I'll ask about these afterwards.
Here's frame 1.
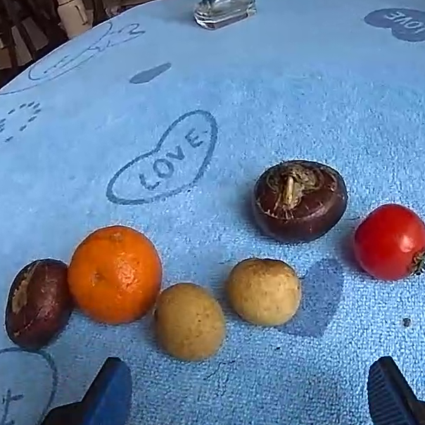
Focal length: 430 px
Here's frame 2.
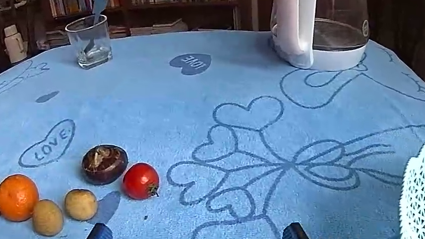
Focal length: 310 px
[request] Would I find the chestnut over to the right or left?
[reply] left
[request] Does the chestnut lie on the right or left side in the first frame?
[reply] right
